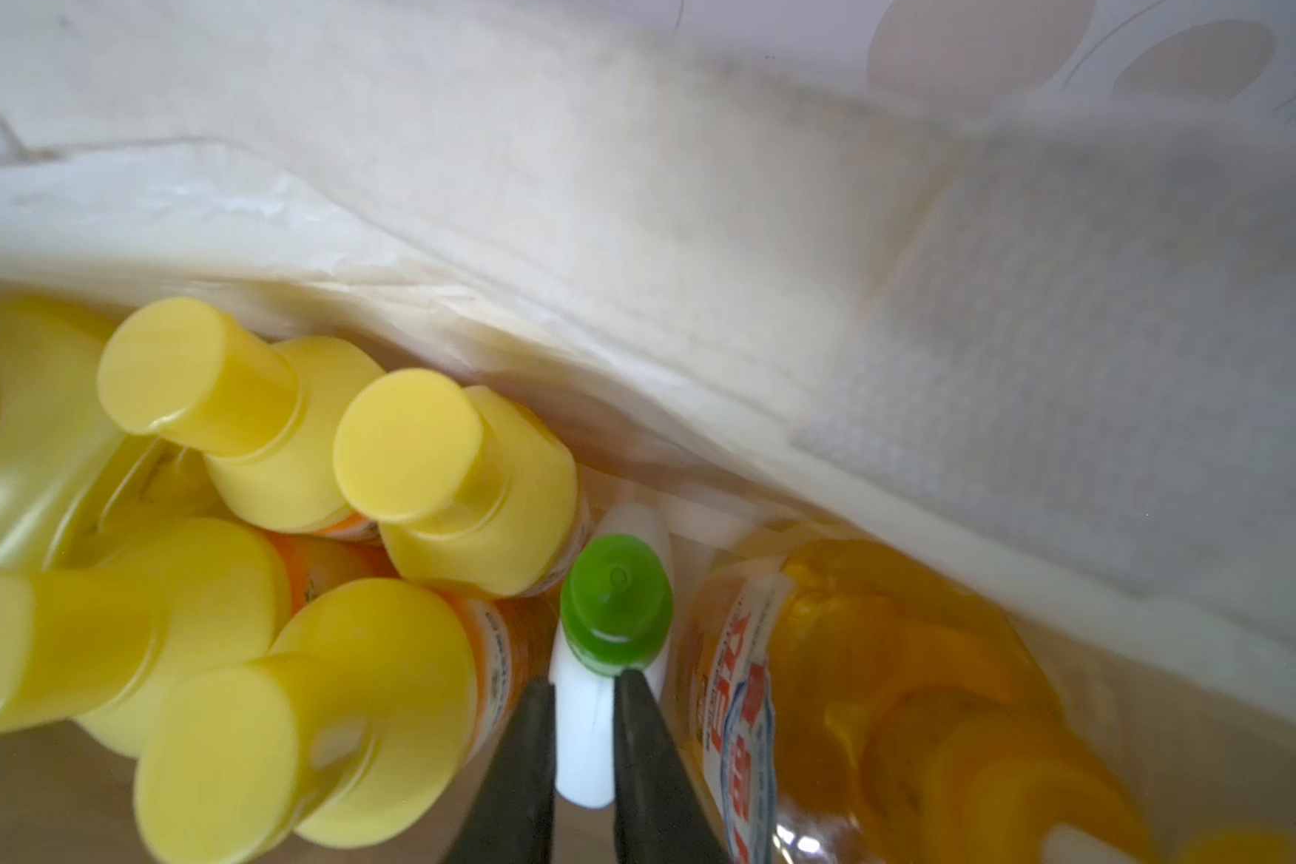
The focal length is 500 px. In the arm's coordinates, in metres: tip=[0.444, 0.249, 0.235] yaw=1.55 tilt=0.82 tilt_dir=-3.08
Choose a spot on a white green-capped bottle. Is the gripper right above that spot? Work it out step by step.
White green-capped bottle: pixel (586, 746)
Spot straight below the gripper: (598, 680)
Offset right in the picture ≈ -0.005 m
Offset up in the picture ≈ -0.016 m
Picture right, in the arm's axes = (cos(yaw), sin(yaw)) = (cos(1.55), sin(1.55)) = (0.021, 1.000)
Picture up, in the arm's axes = (-sin(yaw), cos(yaw)) = (-1.000, 0.021)
Move = offset right × picture right + offset up × picture up = -0.005 × (0.021, 1.000) + (-0.016) × (-1.000, 0.021) = (0.016, -0.005) m
Target = tip + move = (0.444, 0.249) + (0.016, -0.005) = (0.460, 0.244) m
Length of the move = √(0.016² + (-0.005)²) = 0.017 m
Lined up (within 0.02 m)? 0.017 < 0.02, so yes
